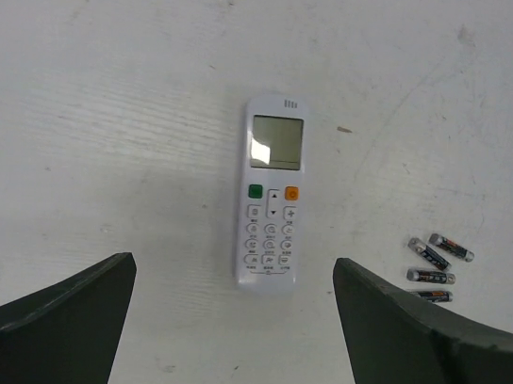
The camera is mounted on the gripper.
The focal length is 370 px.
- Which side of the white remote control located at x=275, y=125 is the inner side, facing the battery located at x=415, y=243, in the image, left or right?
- Right.
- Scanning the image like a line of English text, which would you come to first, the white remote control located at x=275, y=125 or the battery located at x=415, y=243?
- The white remote control.
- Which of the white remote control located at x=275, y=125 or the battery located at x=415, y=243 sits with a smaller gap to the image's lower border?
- The battery.
